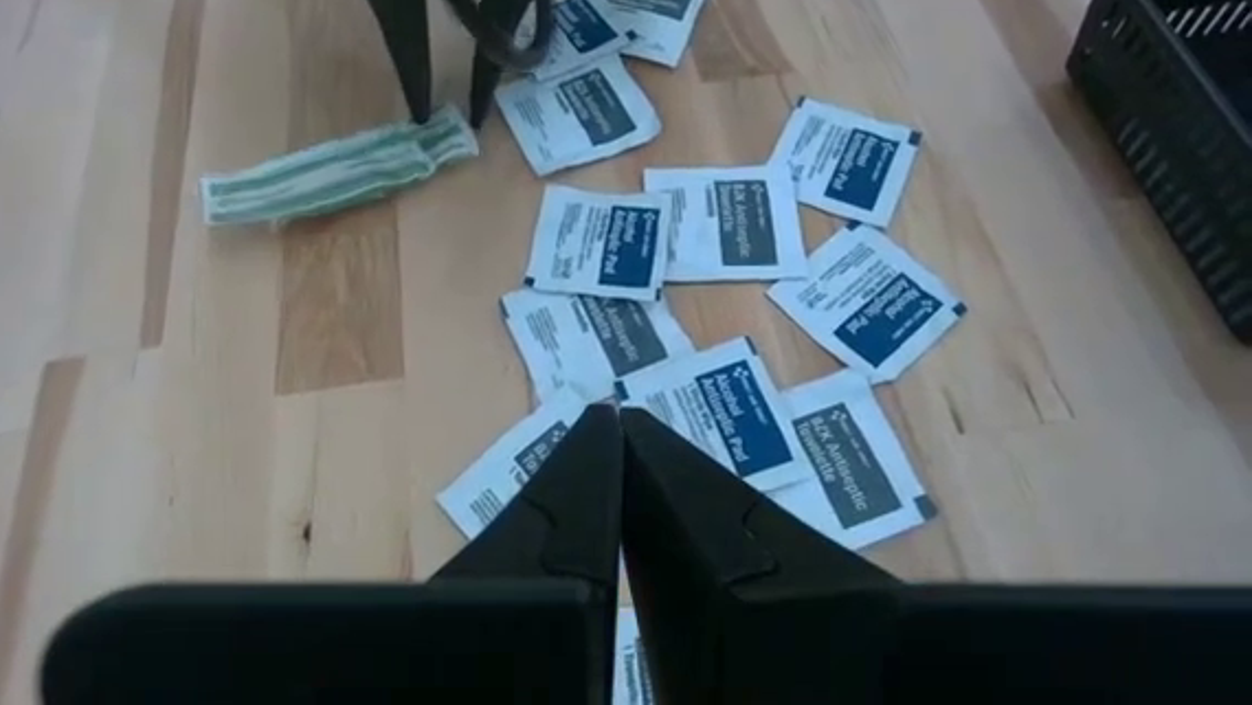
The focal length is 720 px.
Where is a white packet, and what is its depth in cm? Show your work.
Pixel: (736, 229)
Edge pixels: (672, 226), (799, 223)
Apparent size = √((799 - 672)² + (226 - 223)²) = 127 px
True size ≈ 4.8 cm
Depth = focal length · true size / apparent size = 720 · 4.8 / 127 = 27.2 cm
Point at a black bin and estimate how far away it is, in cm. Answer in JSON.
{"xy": [1160, 56], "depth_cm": 23.5}
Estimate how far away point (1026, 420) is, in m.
0.231
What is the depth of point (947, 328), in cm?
24.7
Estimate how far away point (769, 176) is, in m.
0.276
